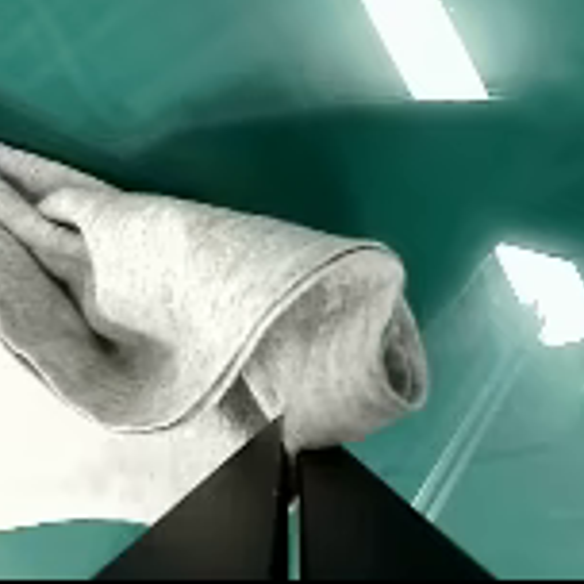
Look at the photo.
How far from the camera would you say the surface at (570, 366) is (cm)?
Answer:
Approximately 20.1 cm
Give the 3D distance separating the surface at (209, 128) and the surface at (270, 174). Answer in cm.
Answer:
Approximately 1.9 cm
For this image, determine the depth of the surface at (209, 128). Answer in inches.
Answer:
Approximately 8.3 in
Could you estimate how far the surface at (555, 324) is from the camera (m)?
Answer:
Approximately 0.198 m
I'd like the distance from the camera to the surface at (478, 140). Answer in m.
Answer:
Approximately 0.186 m
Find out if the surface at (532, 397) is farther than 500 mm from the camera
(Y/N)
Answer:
N
